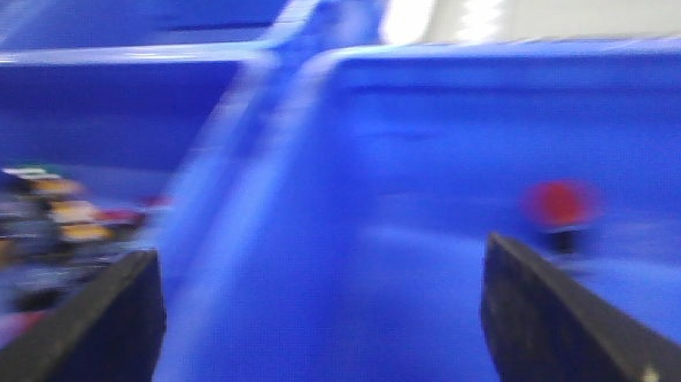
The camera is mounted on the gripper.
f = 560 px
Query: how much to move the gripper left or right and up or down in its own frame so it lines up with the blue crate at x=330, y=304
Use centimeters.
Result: Go 1.0 cm right and 19.9 cm down.
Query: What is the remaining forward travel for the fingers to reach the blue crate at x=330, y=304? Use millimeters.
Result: 253 mm ahead.
